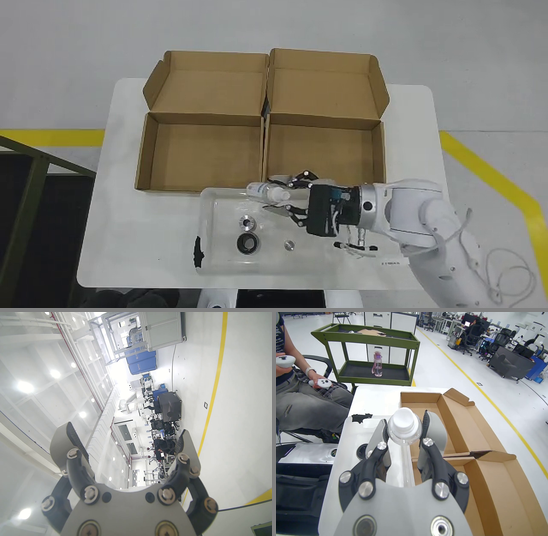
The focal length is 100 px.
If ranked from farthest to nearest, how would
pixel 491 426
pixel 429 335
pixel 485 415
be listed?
pixel 429 335 → pixel 485 415 → pixel 491 426

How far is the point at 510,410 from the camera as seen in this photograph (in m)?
1.69

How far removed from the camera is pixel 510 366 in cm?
237.4

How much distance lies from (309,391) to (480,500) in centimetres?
92.4

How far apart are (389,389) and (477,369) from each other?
10.368ft

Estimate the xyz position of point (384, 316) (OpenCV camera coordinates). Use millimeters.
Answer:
(-335, -1479, 1354)

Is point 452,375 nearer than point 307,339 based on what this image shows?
Yes

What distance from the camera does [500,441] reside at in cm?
120.4

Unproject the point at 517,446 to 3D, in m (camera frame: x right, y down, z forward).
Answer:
(1.423, 0.354, 1.197)

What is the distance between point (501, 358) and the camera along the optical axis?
2.53m

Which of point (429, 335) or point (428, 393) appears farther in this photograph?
point (429, 335)

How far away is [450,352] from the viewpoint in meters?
3.29

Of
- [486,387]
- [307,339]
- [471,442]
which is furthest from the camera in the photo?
[307,339]

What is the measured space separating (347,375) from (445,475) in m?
1.14

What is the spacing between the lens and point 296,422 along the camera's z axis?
1.505ft

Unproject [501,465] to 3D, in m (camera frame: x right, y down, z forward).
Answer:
(0.378, 0.186, 0.378)

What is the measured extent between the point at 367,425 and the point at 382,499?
1.143 feet

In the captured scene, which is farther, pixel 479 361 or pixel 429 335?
pixel 429 335

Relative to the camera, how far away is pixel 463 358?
123.28 inches

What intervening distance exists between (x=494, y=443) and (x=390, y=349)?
1879mm

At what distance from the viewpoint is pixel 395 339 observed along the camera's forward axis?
68.6 cm

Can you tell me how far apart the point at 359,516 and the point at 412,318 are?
2.07 metres

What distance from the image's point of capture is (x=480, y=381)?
87.19 inches
